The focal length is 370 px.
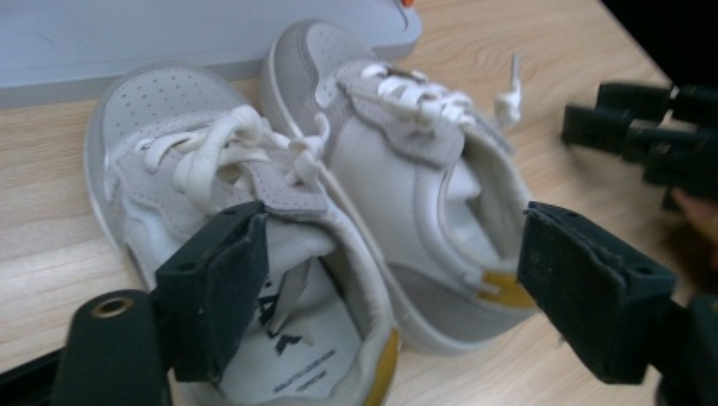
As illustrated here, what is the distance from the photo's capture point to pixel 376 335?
9.9 cm

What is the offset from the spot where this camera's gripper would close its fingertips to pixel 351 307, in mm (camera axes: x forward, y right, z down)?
(14, -13, 30)

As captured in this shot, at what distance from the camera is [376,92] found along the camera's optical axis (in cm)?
12.5

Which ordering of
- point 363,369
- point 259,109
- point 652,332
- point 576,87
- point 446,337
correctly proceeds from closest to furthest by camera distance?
point 652,332, point 363,369, point 446,337, point 259,109, point 576,87

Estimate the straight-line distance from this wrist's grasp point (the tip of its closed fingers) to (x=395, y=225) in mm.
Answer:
2

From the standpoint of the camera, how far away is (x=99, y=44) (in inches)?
6.80

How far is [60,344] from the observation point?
0.13 m

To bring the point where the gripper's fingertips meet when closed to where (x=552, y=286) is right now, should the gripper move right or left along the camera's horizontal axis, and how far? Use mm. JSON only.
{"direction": "right", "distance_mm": 34}

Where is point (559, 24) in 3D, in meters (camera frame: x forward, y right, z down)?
(0.299, 0.166, -0.146)

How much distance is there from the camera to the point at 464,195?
129mm

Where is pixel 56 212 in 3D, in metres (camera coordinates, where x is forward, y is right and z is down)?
(0.146, -0.121, 0.004)

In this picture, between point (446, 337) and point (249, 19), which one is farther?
point (249, 19)

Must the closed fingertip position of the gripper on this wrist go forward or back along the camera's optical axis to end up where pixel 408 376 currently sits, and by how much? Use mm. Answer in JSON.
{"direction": "forward", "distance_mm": 42}

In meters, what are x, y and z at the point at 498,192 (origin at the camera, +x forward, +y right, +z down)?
(0.134, 0.052, -0.004)

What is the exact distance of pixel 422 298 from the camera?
0.12 m

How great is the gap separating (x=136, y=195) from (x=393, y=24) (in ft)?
0.62

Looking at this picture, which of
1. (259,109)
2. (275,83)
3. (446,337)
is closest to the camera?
(446,337)

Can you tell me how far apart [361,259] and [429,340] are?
0.04 meters

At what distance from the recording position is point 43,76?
159 mm

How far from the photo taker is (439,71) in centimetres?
23.7

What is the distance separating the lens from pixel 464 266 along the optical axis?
10.8 cm

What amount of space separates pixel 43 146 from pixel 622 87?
32.3 cm

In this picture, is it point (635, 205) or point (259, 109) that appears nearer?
point (259, 109)

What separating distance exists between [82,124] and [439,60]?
0.667ft

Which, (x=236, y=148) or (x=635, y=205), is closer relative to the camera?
(x=236, y=148)

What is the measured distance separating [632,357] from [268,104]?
14.0 centimetres

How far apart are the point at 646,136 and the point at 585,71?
11.9cm
